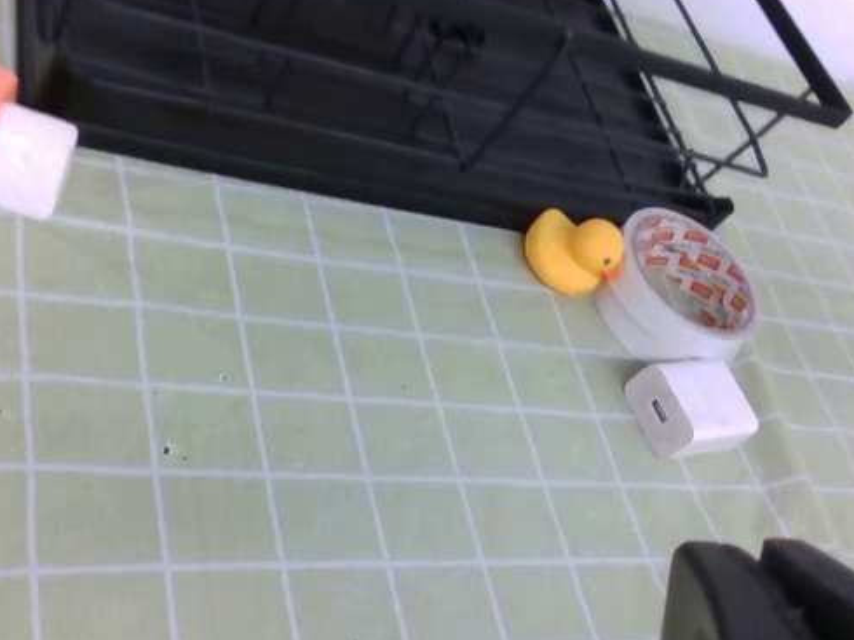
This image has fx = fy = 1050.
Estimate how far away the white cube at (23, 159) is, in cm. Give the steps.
True size ~ 4.2 cm
Endpoints: (7, 210), (39, 114)
Size in the image = sqrt((39 - 7)**2 + (210 - 114)**2) = 101 px
Distance from the camera = focal length * true size / size in the image = 1050 * 4.2 / 101 = 43.7 cm
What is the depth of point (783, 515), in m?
0.573
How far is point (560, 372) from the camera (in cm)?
55.1
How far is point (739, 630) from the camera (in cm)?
9.0
